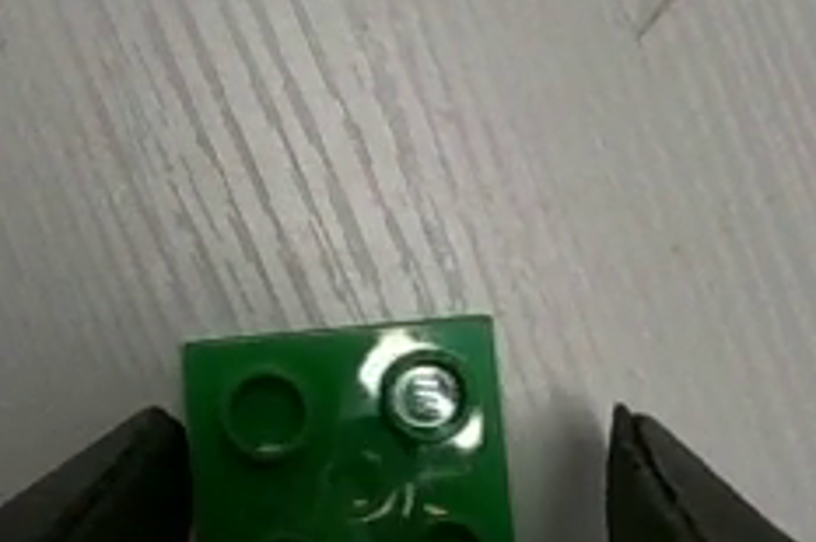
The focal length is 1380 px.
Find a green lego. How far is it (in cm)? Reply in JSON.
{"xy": [351, 487], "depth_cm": 13.3}
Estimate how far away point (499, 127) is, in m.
0.16
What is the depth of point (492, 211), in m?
0.16
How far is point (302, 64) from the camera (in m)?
0.16
